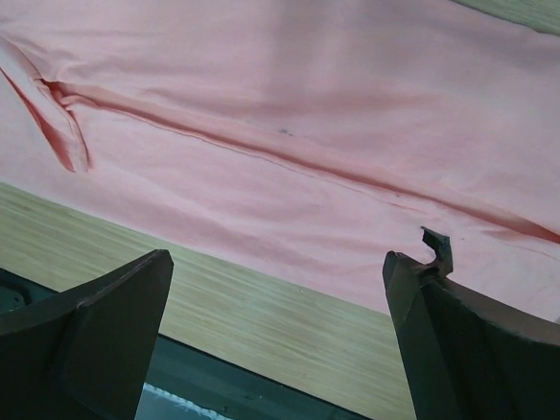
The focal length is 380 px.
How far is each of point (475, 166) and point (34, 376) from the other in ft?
0.793

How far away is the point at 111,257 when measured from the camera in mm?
371

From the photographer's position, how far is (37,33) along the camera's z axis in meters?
0.250

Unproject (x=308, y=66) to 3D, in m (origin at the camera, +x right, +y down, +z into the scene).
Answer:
(0.017, -0.086, 0.224)

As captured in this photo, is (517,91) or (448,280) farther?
(517,91)

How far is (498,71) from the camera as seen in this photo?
0.664 ft

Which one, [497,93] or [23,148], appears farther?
[23,148]

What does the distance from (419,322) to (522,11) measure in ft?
0.563

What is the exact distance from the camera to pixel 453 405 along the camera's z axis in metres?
0.090

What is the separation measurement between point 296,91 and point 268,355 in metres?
0.277

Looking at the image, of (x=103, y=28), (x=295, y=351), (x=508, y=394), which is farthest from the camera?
(x=295, y=351)

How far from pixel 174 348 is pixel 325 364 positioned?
0.175 m

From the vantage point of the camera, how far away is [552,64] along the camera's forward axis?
19.5 centimetres

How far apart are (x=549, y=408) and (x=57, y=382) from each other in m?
0.091

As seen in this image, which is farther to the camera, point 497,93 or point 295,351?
point 295,351

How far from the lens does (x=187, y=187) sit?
0.960ft

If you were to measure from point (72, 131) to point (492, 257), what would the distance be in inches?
12.78

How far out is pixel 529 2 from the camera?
0.184m

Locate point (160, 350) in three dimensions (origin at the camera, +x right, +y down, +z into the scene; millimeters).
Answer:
(-139, 164, 435)

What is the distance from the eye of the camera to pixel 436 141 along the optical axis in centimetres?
23.0

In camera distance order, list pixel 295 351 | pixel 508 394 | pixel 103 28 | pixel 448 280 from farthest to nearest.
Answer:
pixel 295 351 > pixel 103 28 > pixel 448 280 > pixel 508 394

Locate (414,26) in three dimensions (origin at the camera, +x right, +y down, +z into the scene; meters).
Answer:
(0.072, -0.099, 0.200)

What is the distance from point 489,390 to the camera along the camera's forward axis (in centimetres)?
7.4
